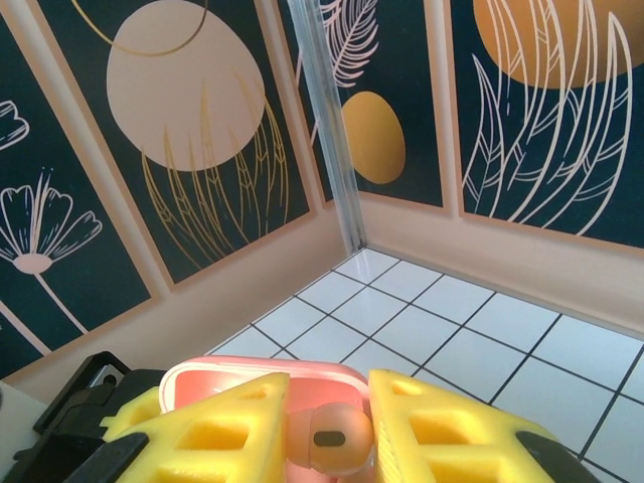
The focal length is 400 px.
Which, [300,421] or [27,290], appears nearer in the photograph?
[300,421]

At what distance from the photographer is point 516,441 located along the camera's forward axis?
0.060 meters

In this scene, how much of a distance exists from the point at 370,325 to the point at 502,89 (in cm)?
39.4

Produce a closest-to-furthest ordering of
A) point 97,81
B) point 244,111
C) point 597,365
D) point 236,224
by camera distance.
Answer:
1. point 597,365
2. point 97,81
3. point 244,111
4. point 236,224

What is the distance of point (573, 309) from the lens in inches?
22.89

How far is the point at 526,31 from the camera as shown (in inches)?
18.56

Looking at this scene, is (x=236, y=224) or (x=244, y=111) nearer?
(x=244, y=111)

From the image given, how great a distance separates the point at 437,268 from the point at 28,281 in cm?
65.8

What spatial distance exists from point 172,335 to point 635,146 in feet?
2.378

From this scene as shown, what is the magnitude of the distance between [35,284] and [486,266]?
27.67 inches

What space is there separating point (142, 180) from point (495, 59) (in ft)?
1.757

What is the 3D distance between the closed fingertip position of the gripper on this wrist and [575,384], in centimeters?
50.0

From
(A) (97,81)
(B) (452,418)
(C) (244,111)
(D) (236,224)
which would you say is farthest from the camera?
(D) (236,224)

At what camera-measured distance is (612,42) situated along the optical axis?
41.6 centimetres

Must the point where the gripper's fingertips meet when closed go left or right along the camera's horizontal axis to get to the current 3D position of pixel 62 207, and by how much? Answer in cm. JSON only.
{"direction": "left", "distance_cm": 36.9}

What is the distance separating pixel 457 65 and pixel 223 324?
59.1 cm

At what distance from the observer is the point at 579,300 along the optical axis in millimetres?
580

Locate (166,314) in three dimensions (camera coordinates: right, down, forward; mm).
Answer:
(-270, 120, 690)

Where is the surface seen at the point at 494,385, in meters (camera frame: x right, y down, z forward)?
(0.217, 0.176, 0.496)

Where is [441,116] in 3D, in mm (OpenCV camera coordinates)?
(186, -202, 617)

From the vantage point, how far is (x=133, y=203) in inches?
24.30

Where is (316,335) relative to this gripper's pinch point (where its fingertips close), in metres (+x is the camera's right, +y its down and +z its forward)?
(-0.011, 0.114, 0.564)

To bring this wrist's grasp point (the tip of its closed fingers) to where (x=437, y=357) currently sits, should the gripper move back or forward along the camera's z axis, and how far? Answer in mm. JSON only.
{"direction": "forward", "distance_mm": 464}

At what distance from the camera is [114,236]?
2.003ft

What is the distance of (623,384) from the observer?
45.6 cm

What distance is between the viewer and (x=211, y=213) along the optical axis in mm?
703

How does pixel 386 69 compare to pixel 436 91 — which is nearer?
pixel 436 91
